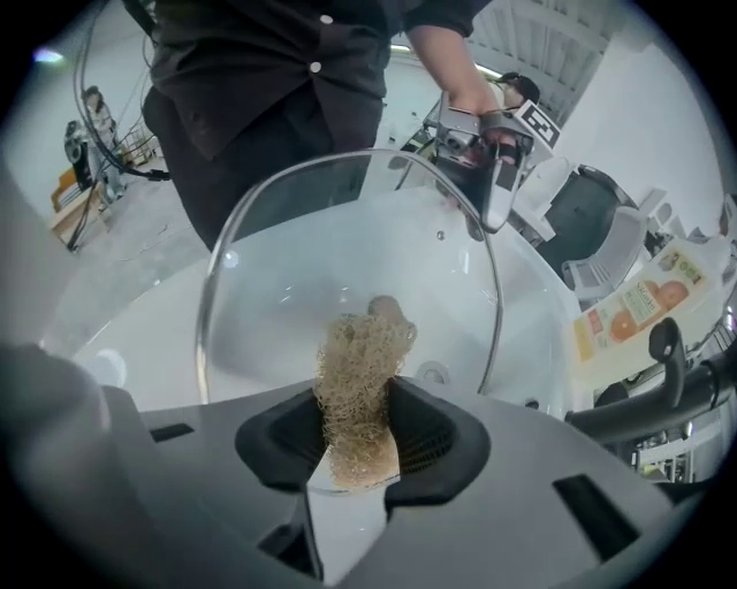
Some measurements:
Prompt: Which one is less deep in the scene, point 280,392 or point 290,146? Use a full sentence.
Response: Between point 280,392 and point 290,146, the one more in the foreground is point 280,392.

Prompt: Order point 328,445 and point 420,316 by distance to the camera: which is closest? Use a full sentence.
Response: When point 328,445 and point 420,316 are compared by distance to the camera, the closer is point 328,445.

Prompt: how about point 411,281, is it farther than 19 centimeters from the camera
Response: yes

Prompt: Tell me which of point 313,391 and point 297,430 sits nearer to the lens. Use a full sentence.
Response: In the comparison between point 313,391 and point 297,430, the closer to the camera is point 297,430.

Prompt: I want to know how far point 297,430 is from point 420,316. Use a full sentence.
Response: The Euclidean distance from point 297,430 to point 420,316 measures 22.7 centimeters.

